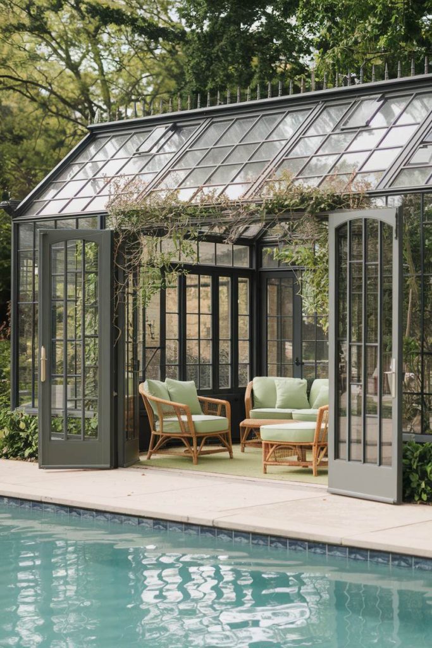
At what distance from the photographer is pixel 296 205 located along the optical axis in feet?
25.3

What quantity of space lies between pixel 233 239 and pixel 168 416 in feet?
6.97

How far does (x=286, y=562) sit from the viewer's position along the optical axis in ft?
18.4

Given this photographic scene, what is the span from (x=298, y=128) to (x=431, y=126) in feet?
5.22

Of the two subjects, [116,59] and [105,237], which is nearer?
[105,237]

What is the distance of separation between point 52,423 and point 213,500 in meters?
2.55

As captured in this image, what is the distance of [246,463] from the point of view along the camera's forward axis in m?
9.62

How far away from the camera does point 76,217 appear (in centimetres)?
959

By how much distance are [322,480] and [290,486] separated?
0.53 m

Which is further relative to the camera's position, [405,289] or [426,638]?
[405,289]

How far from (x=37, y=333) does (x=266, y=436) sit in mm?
2898

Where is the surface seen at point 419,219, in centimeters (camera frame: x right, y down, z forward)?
(166, -85, 728)

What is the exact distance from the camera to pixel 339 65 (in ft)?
47.8

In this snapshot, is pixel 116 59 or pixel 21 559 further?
pixel 116 59

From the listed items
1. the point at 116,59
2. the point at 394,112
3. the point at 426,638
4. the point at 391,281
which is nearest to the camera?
the point at 426,638

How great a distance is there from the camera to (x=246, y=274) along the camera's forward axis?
11.9 m

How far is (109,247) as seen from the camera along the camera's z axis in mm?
8922

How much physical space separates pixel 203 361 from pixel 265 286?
4.73 ft

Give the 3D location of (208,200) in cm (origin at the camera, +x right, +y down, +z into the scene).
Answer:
(-7, -116, 836)

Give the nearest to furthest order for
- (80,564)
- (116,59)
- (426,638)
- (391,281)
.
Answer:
(426,638) → (80,564) → (391,281) → (116,59)

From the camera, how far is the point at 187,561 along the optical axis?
5652 mm

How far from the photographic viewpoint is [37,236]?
33.0ft

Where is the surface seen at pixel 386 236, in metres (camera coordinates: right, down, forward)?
(1.35, -0.69, 7.04)
